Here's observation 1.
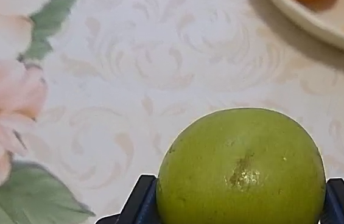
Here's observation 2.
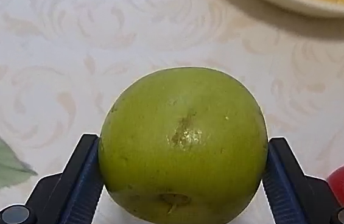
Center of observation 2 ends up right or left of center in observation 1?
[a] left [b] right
b
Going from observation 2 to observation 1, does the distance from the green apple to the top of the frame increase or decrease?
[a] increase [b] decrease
a
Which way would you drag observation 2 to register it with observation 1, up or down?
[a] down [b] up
a
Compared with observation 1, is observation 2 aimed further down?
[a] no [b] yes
b
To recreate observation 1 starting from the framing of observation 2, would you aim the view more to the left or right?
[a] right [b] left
b
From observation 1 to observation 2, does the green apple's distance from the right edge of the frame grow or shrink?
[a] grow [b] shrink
a
